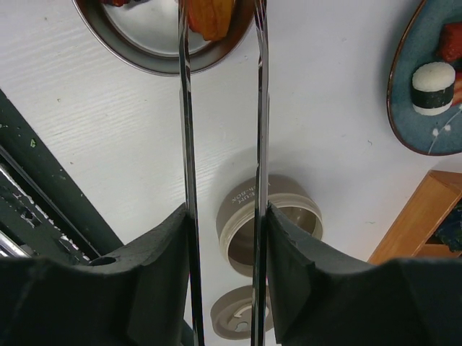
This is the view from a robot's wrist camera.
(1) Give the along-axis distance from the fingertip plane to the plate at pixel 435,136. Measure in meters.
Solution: About 0.145 m
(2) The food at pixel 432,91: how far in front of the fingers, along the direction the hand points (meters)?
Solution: About 0.135 m
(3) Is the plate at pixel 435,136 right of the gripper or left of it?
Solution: Right
